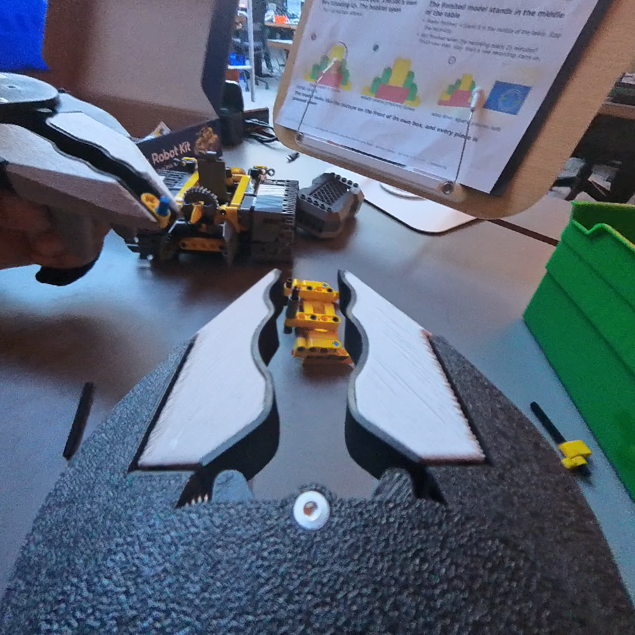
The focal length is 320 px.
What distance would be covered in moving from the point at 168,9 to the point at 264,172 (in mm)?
403

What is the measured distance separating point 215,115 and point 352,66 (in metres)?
0.24

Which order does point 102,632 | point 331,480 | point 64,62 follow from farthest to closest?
point 64,62
point 331,480
point 102,632

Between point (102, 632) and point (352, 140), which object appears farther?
point (352, 140)

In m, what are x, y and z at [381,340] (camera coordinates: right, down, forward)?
(0.019, 0.007, 0.095)

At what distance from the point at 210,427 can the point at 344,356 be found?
161 millimetres

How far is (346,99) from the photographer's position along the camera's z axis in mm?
360

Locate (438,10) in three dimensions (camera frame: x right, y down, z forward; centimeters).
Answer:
(11.8, -30.1, 30.2)

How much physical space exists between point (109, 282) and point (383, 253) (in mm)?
267

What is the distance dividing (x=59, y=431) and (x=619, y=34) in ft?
1.58

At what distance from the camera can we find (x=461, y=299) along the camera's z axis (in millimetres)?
298

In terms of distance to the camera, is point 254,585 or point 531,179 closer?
point 254,585

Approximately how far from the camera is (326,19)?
14.14 inches

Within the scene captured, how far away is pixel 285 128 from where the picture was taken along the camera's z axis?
0.41 m

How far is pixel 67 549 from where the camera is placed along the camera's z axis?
51mm

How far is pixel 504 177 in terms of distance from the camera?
291 mm

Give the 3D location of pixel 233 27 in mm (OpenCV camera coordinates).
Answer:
(-122, -420, 444)

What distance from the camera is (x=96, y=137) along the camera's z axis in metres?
0.17

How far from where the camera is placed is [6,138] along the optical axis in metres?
0.15

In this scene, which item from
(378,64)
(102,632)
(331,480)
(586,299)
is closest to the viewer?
(102,632)

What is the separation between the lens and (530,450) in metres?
0.07

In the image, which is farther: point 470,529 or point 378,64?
point 378,64

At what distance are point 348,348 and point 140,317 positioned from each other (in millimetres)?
205
